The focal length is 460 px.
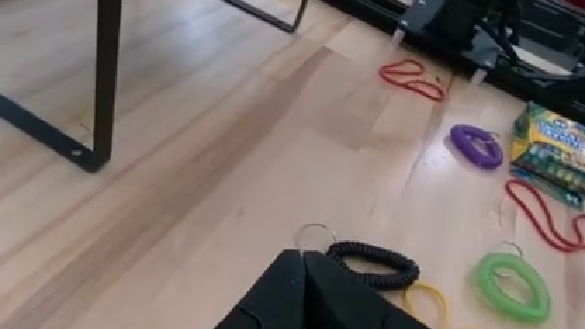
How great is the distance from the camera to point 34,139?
27.8 cm

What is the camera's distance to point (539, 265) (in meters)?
0.344

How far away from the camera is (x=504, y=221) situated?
37.1 cm

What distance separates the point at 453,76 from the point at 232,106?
0.993ft

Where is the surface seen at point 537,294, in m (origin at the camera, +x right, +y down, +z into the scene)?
(0.165, 0.088, 0.312)

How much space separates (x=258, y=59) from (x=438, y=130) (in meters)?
0.185

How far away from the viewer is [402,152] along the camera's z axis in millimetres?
401

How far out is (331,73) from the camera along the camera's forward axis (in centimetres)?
46.7

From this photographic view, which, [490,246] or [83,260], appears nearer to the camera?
[83,260]

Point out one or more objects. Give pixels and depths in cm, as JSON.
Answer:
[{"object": "yellow-and-green crayon box", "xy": [556, 151], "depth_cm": 44.0}]

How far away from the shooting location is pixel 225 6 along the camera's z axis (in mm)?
508

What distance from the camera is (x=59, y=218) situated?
242 millimetres

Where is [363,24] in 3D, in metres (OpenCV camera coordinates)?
(0.087, -0.174, 0.589)

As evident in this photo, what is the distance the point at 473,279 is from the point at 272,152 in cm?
16.6

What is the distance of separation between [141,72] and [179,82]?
3.1 cm

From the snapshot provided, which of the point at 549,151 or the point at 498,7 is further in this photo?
the point at 498,7

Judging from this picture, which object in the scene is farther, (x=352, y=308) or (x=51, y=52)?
(x=51, y=52)

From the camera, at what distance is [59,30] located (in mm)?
377
